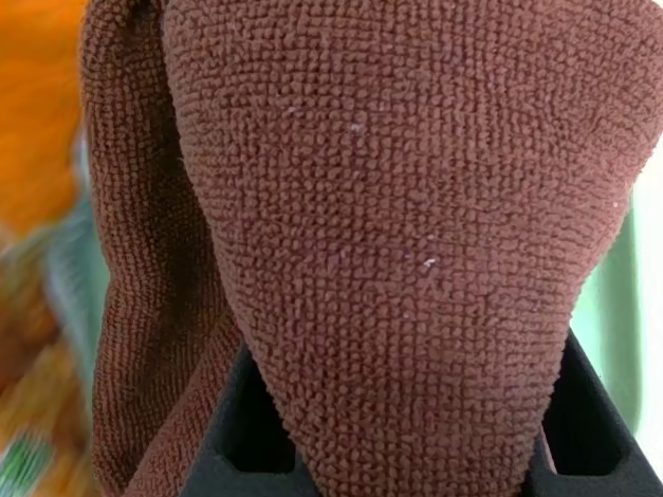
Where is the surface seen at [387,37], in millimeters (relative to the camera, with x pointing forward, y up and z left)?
(64, 19, -5)

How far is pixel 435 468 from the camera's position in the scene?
6.9cm

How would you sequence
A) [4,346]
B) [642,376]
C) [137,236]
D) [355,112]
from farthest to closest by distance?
[642,376]
[4,346]
[137,236]
[355,112]

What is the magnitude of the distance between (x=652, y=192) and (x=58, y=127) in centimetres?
13.7

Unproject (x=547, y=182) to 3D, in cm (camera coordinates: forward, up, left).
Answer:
(6.8, 0.6, -2.1)

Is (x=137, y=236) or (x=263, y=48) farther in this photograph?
(x=137, y=236)

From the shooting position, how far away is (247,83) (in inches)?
2.62

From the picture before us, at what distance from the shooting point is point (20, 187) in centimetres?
14.0

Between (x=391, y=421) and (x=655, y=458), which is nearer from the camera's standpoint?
(x=391, y=421)

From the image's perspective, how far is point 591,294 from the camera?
171mm

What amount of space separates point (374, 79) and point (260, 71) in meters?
0.011

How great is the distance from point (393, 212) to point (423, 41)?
0.016 meters

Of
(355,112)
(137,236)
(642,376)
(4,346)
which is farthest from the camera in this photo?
(642,376)

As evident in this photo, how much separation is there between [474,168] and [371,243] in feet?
0.040

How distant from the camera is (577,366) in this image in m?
0.091

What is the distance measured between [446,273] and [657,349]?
0.132 meters

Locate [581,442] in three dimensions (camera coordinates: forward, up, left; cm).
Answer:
(8.5, -2.5, -3.2)

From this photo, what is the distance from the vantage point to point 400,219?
6.5cm

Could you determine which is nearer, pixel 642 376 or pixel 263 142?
pixel 263 142

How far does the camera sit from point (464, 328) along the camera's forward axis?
0.067m

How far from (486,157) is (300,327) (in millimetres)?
25

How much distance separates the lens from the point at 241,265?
0.233ft

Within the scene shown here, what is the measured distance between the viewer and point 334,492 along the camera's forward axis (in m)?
0.071
